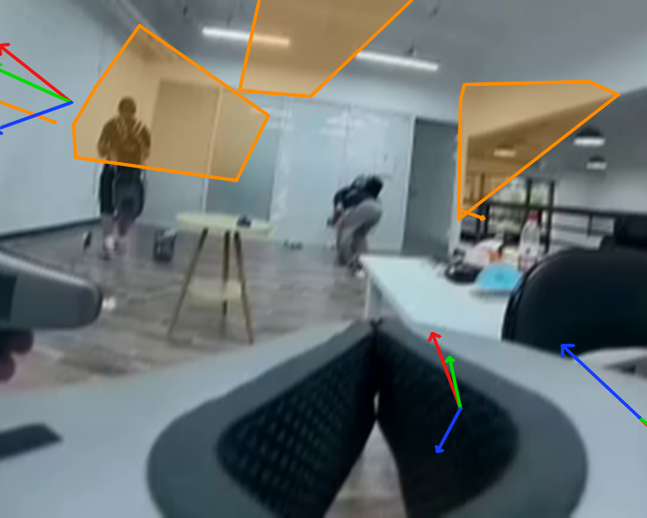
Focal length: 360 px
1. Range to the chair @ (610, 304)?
approximately 57 cm
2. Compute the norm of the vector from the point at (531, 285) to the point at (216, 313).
approximately 256 cm
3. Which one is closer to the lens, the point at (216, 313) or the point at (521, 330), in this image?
the point at (521, 330)
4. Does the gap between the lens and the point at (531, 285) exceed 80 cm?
no
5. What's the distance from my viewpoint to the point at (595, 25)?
approximately 271 cm
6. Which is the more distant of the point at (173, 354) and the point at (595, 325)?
the point at (173, 354)
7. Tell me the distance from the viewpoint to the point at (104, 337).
approximately 216 cm
